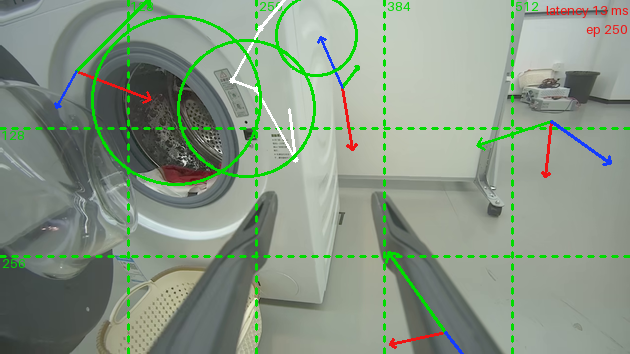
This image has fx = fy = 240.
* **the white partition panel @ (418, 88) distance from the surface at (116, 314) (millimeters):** 1014
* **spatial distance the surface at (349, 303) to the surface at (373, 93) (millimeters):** 687
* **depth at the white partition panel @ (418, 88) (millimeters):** 815
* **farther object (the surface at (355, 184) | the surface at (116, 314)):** surface at (355, 184)
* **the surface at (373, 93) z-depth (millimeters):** 852
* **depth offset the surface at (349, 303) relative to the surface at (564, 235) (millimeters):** -115
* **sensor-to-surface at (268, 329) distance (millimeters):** 552
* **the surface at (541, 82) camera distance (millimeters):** 2309
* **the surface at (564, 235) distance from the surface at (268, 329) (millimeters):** 907
